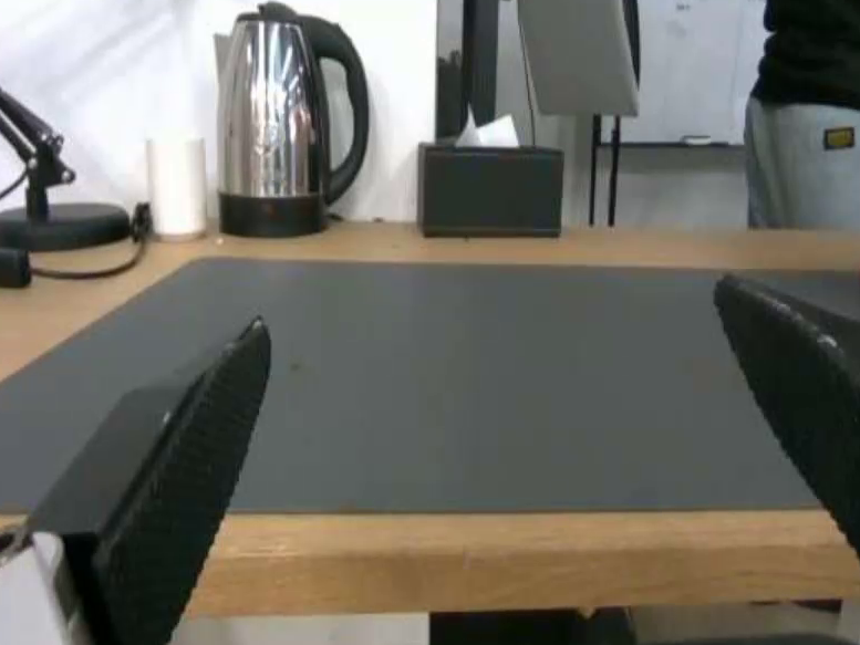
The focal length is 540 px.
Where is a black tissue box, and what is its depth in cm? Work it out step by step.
Pixel: (489, 190)
Opposite edges: (418, 188), (563, 191)
Size in the image = √((563 - 418)² + (191 - 188)²) = 145 px
Actual size ≈ 20.5 cm
Depth = focal length × actual size / size in the image = 540 × 20.5 / 145 = 76.3 cm
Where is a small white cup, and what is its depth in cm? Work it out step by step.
Pixel: (178, 187)
Opposite edges: (148, 186), (206, 183)
Size in the image = √((206 - 148)² + (186 - 183)²) = 58 px
Actual size ≈ 6.8 cm
Depth = focal length × actual size / size in the image = 540 × 6.8 / 58 = 63.3 cm
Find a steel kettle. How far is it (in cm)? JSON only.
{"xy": [285, 121], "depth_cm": 68.8}
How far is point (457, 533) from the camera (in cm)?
20.2
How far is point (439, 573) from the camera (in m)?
0.194
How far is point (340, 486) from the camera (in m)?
0.225
